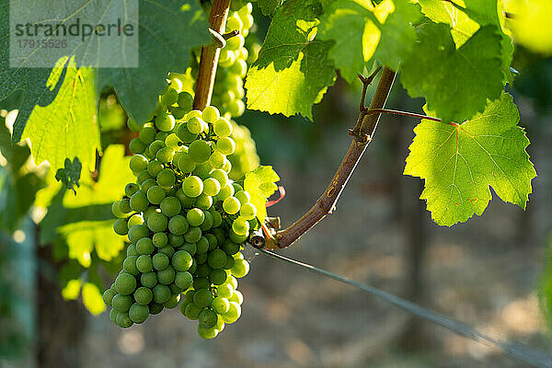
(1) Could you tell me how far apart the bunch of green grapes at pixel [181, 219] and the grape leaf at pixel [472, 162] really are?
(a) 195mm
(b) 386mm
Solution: a
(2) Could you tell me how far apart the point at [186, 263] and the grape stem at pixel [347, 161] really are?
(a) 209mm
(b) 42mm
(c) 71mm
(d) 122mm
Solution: d
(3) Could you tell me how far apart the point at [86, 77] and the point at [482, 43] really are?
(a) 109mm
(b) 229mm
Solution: b
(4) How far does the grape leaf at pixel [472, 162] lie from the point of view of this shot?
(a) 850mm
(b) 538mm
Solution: b
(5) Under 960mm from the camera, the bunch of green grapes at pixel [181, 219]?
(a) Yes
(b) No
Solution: a
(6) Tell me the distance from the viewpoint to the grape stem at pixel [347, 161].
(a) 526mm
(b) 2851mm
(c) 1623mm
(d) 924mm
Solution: a
